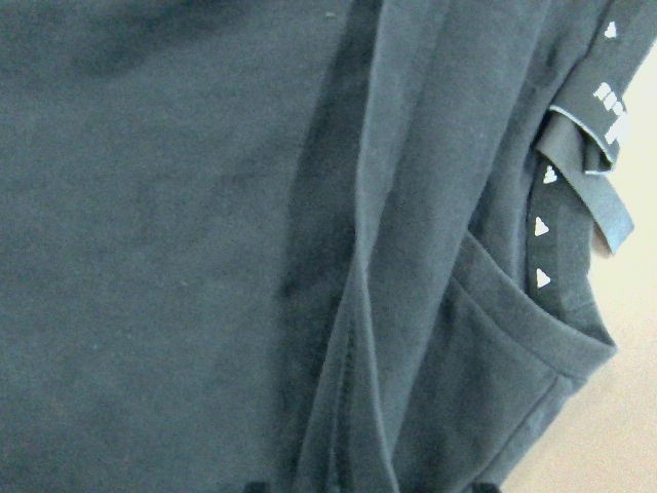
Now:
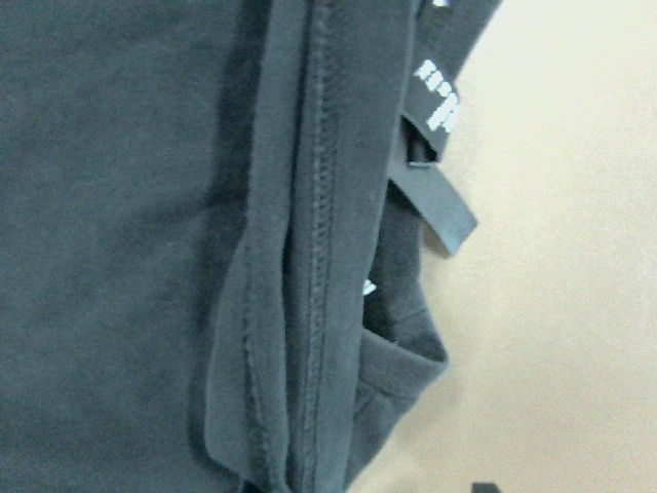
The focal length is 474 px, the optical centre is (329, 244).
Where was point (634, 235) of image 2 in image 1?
out of view
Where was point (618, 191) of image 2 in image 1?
out of view
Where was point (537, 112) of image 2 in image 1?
out of view
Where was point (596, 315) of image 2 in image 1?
out of view
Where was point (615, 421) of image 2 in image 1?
out of view
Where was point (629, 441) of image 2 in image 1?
out of view
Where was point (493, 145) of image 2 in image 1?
out of view
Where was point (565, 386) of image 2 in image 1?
out of view
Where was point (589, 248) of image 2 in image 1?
out of view
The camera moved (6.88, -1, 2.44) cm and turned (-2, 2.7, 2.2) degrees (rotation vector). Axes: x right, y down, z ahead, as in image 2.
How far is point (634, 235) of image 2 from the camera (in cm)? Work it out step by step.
In image 1: out of view, so can't triangulate
Depth by eye ≈ 18.7 cm
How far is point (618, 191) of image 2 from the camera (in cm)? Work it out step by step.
In image 1: out of view, so can't triangulate
Depth by eye ≈ 18.4 cm
